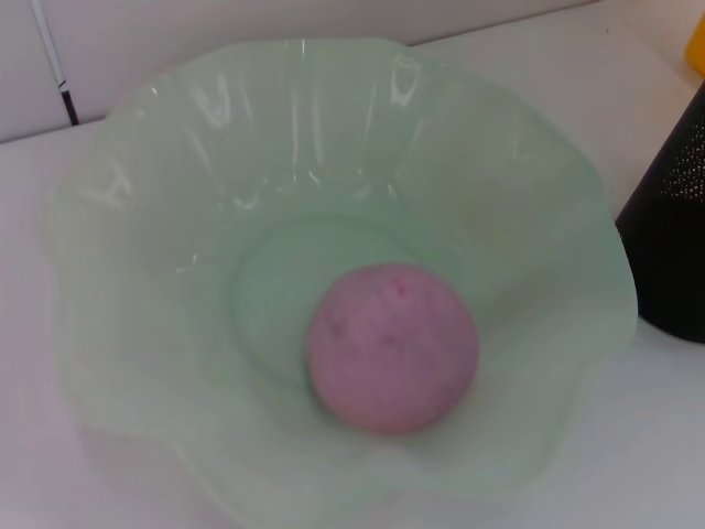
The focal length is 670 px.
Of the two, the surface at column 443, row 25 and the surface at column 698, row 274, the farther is the surface at column 443, row 25.
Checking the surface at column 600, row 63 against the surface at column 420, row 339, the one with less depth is the surface at column 420, row 339.
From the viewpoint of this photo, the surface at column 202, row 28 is 14 inches away.
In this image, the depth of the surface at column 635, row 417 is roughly 12 inches.
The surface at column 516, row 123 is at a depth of 12 inches.
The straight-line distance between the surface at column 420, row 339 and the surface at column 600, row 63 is 10 inches.
